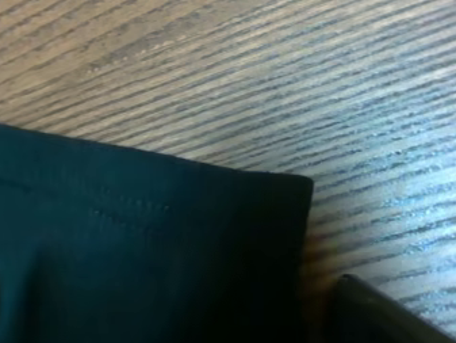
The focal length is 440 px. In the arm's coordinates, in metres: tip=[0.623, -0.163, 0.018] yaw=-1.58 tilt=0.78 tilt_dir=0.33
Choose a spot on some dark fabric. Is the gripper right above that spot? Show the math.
Dark fabric: pixel (138, 243)
Spot straight below the gripper: (178, 289)
Offset right in the picture ≈ -0.010 m
Offset up in the picture ≈ 0.011 m
Picture right, in the arm's axes = (cos(yaw), sin(yaw)) = (cos(-1.58), sin(-1.58)) = (-0.009, -1.000)
Picture up, in the arm's axes = (-sin(yaw), cos(yaw)) = (1.000, -0.009)
Move = offset right * picture right + offset up * picture up = -0.010 * (-0.009, -1.000) + 0.011 * (1.000, -0.009) = (0.011, 0.010) m
Goal = tip + move = (0.623, -0.163) + (0.011, 0.010) = (0.634, -0.153) m
Distance to move = sqrt(0.011^2 + 0.010^2) = 0.015 m
Lined up (within 0.02 m)? 0.015 < 0.02, so yes
